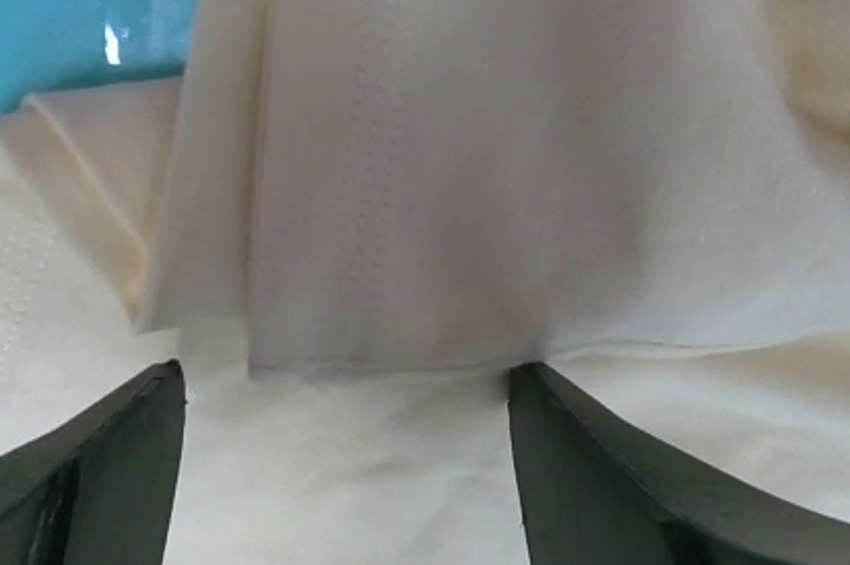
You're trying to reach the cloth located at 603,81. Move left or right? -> Right
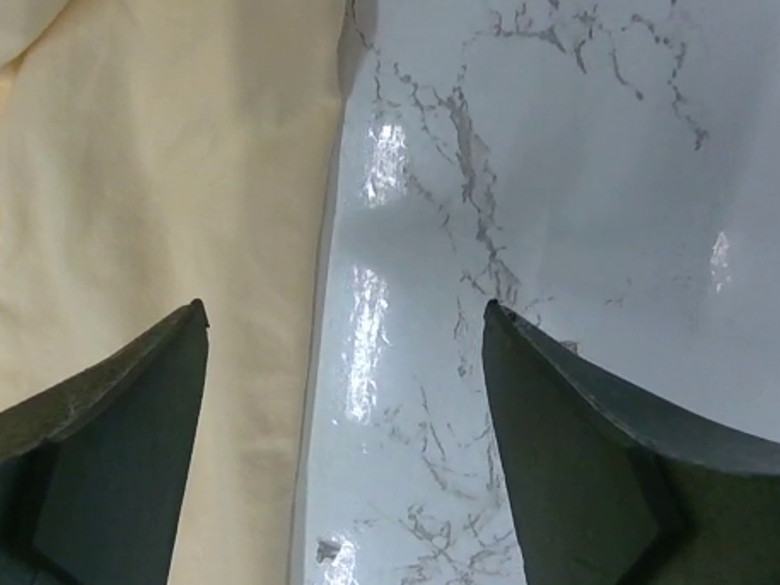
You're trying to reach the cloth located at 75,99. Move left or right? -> Left
